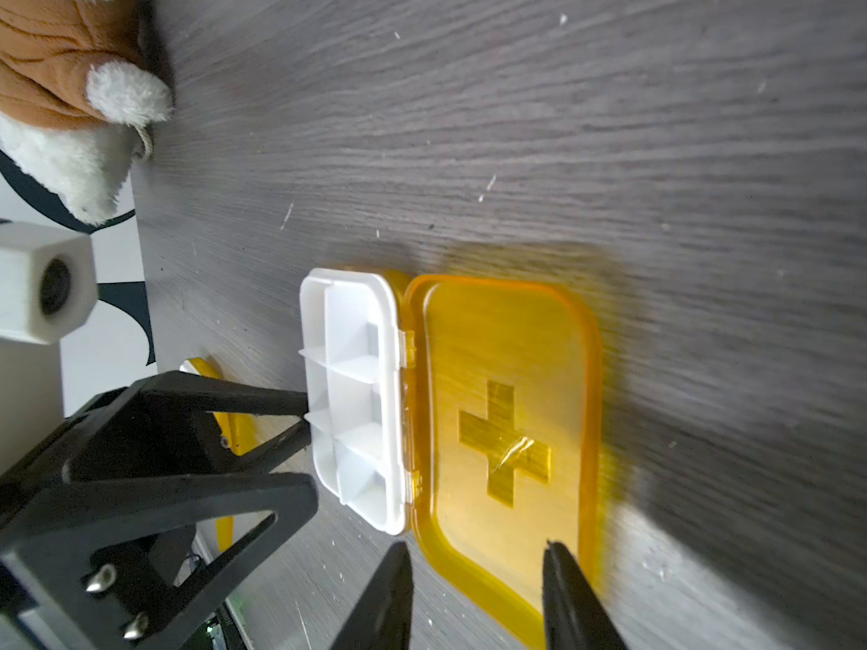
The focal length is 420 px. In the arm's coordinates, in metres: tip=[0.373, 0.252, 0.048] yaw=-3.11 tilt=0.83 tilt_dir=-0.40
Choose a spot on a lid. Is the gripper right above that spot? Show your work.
Lid: at (495, 347)
Where the gripper would land: (562, 510)
Gap right in the image ≈ -0.022 m
Gap up in the image ≈ 0.040 m
Image right, in the arm's axes = (cos(yaw), sin(yaw)) = (cos(-3.11), sin(-3.11)) = (-1.000, -0.032)
Image up, in the arm's axes = (-sin(yaw), cos(yaw)) = (0.032, -1.000)
Move = gap right × image right + gap up × image up = -0.022 × (-1.000, -0.032) + 0.040 × (0.032, -1.000) = (0.023, -0.039) m
Goal = tip + move = (0.373, 0.252) + (0.023, -0.039) = (0.396, 0.213) m
Length of the move = √(0.023² + (-0.039)²) = 0.045 m
Lined up (within 0.02 m)? 0.045 ≥ 0.02, so no
